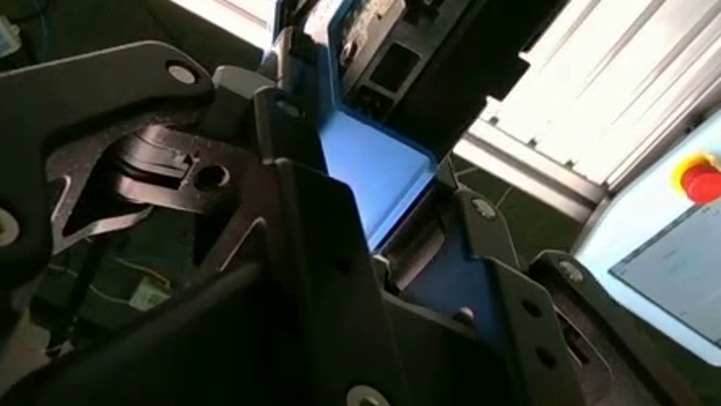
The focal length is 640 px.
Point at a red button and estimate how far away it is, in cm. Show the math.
Pixel: (703, 182)
Edges: (689, 168), (719, 198)
Size in pixels = sqrt((719 - 689)^2 + (198 - 168)^2) = 42 px
True size: about 3.1 cm
Depth = focal length * true size / size in pixels = 640 * 3.1 / 42 = 47.2 cm
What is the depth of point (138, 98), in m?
0.099
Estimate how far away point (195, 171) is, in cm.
11.2
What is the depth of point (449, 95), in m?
0.125
